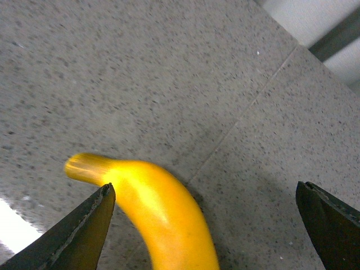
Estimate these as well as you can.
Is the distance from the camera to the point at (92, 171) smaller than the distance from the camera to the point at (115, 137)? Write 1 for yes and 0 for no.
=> 1
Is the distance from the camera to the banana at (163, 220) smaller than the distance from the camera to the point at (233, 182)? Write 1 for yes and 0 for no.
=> 1
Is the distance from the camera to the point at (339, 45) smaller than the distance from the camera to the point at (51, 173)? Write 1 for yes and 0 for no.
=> 0
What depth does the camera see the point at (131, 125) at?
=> About 0.164 meters.
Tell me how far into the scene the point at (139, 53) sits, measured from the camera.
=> About 0.184 meters from the camera.
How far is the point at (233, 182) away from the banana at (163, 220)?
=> About 0.073 meters apart.
